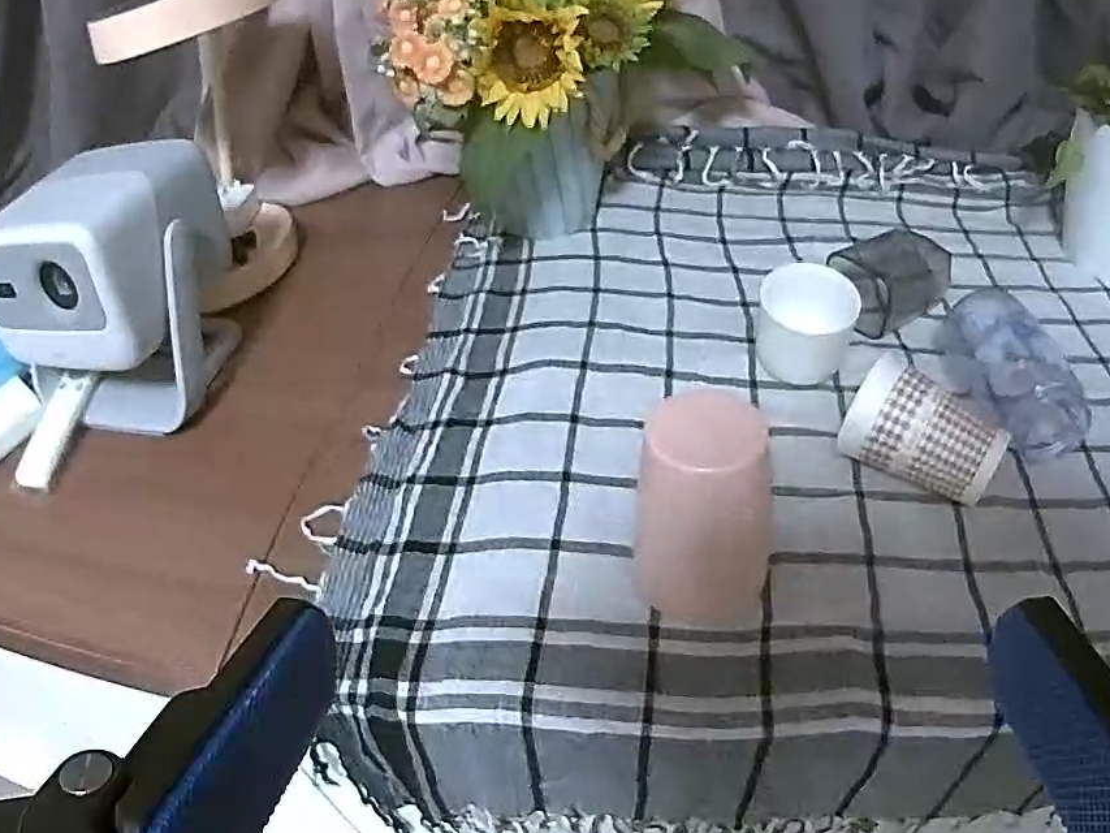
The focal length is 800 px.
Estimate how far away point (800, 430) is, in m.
0.514
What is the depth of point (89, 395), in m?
0.510
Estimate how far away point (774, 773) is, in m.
0.375
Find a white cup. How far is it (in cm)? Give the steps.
Position in the image: (806, 319)
Edges: (794, 385), (818, 265)
Apparent size = sqrt((818 - 794)**2 + (385 - 265)**2) = 122 px
Physical size ~ 8.4 cm
Depth = focal length * physical size / apparent size = 800 * 8.4 / 122 = 55.1 cm
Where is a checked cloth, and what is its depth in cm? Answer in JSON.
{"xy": [510, 677], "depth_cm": 36.9}
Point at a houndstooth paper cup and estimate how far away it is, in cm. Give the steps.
Position in the image: (907, 424)
Edges: (900, 478), (948, 392)
Apparent size = sqrt((948 - 900)**2 + (478 - 392)**2) = 98 px
Physical size ~ 5.8 cm
Depth = focal length * physical size / apparent size = 800 * 5.8 / 98 = 47.3 cm
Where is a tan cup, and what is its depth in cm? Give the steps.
Position in the image: (705, 478)
Edges: (636, 500), (772, 511)
Apparent size = sqrt((772 - 636)**2 + (511 - 500)**2) = 136 px
Physical size ~ 6.4 cm
Depth = focal length * physical size / apparent size = 800 * 6.4 / 136 = 37.6 cm
